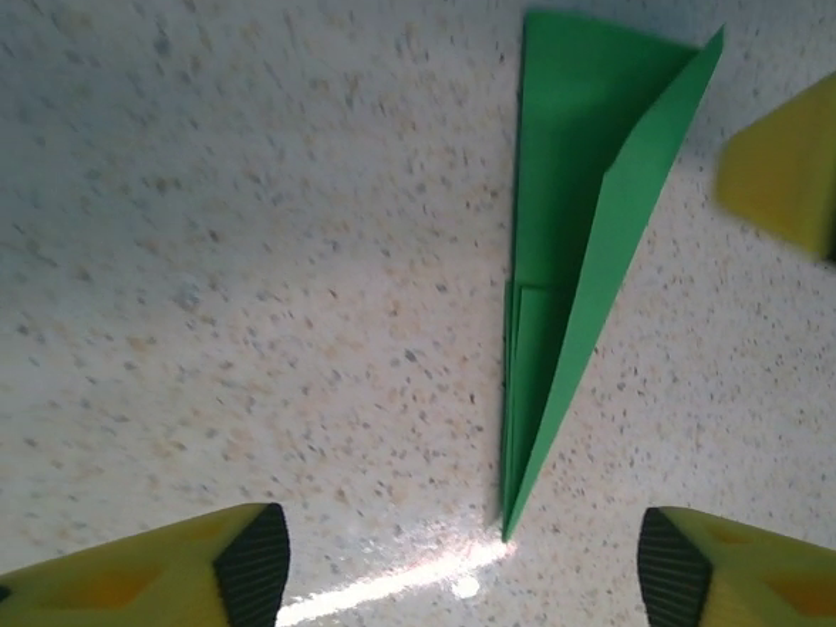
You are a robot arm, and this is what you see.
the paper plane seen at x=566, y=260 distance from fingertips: 14.3 cm
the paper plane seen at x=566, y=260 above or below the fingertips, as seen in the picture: above
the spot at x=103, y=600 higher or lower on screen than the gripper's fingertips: lower
